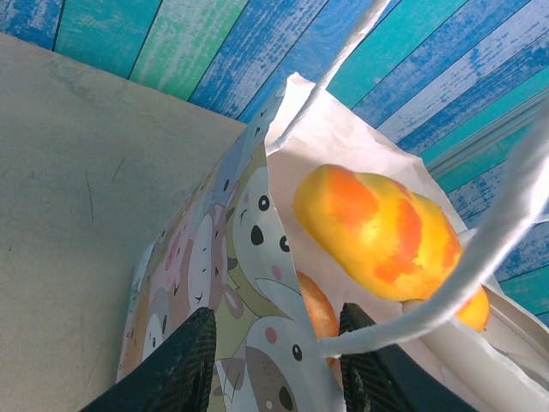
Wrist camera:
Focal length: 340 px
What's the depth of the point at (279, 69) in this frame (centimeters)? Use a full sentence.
The distance between the lens and the point at (279, 69) is 53.8 cm.
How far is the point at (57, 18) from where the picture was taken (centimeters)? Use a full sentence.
In this image, the depth of the point at (57, 18) is roughly 40.4 cm.
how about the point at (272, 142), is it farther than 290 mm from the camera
No.
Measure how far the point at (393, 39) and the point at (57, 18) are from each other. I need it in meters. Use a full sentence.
The segment joining the point at (393, 39) and the point at (57, 18) has a length of 0.477 m.
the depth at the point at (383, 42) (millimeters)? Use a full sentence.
The camera is separated from the point at (383, 42) by 537 mm.
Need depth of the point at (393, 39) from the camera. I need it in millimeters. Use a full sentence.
The point at (393, 39) sits 536 mm from the camera.
